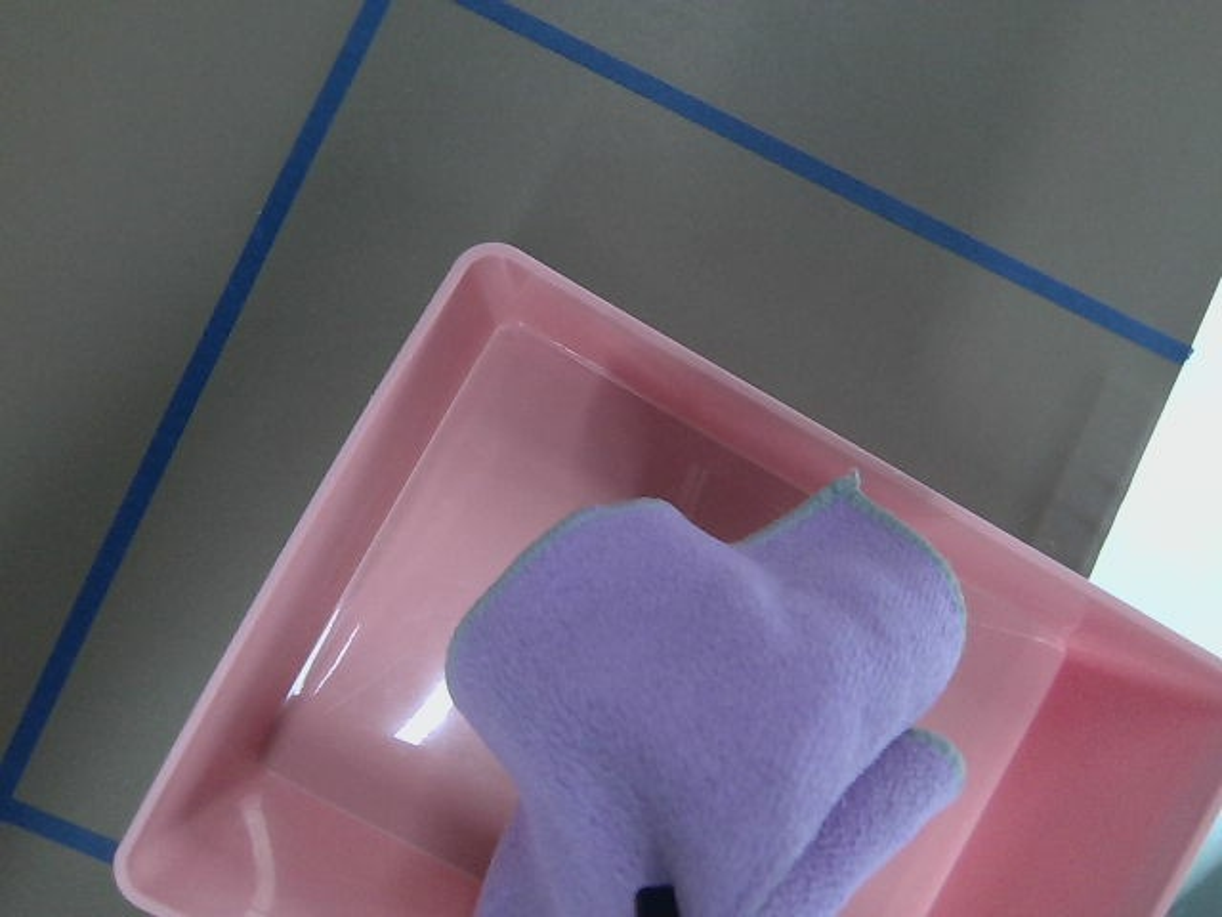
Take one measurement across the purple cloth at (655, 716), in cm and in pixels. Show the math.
Actual size ≈ 12.1 cm
Edge pixels: (481, 736), (946, 683)
Apparent size = sqrt((946 - 481)^2 + (736 - 683)^2) = 468 px
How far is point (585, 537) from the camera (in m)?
0.230
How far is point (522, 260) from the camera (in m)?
0.281
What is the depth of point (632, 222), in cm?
38.8
